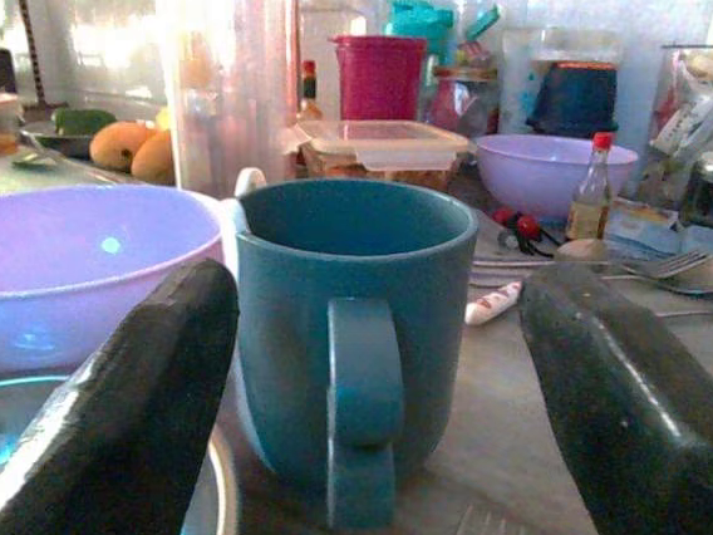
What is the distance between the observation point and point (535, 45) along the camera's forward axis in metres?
0.577

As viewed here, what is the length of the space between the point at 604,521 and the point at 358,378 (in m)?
0.053

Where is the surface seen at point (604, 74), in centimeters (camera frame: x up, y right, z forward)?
(20.7, 26.6, 54.4)

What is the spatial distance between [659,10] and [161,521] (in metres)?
0.665

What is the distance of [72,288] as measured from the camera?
0.562 ft

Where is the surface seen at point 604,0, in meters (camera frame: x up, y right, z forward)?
(0.302, 0.280, 0.571)

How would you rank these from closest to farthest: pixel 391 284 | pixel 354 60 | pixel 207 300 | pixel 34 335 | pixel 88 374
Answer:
1. pixel 88 374
2. pixel 207 300
3. pixel 391 284
4. pixel 34 335
5. pixel 354 60

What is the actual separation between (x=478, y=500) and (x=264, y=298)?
10.7 centimetres

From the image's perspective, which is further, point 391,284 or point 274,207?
point 274,207

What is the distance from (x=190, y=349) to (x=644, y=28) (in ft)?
2.129

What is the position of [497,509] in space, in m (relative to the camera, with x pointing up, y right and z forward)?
(-0.083, 0.048, 0.176)

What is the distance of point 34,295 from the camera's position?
0.170 m

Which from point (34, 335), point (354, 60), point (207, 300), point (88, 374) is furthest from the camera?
point (354, 60)

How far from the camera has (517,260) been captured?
1.308ft

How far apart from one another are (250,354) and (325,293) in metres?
0.037

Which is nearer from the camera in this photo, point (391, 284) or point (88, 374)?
point (88, 374)

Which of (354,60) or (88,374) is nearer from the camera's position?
(88,374)

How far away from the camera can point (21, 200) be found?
265 mm

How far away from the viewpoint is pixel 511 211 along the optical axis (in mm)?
472

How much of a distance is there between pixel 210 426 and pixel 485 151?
0.445 m

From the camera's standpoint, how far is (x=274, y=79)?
0.435 m

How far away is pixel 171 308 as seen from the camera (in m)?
0.073

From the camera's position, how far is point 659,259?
0.406 metres
